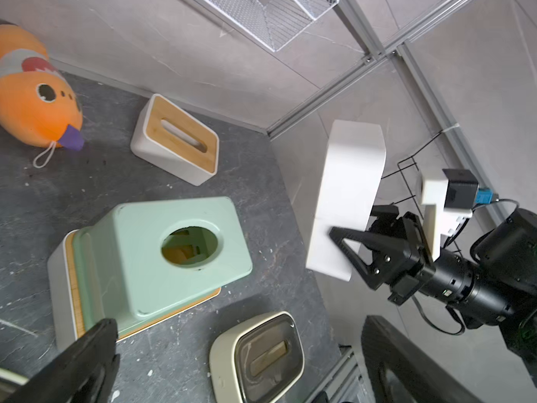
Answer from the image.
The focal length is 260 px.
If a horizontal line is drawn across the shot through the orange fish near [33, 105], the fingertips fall below it.
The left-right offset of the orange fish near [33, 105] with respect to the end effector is 27.0 centimetres left.
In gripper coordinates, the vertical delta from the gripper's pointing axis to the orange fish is 2.6 centimetres up.
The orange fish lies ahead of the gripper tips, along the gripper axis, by 28.2 centimetres.
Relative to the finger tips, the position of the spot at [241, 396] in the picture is lower.
